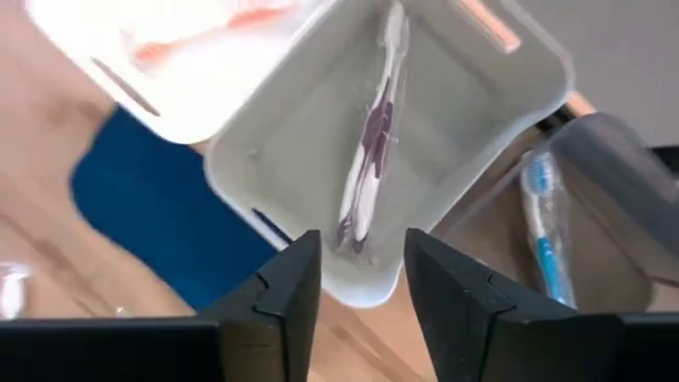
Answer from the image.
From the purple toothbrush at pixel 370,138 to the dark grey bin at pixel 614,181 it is 18.2 cm.
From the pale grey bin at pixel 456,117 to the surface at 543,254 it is 12.2 cm.
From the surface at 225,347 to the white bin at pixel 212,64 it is 27.6 cm.
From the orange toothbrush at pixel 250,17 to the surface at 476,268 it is 26.3 cm.
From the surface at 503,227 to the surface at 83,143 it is 34.6 cm.
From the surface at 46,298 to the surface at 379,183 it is 28.9 cm.
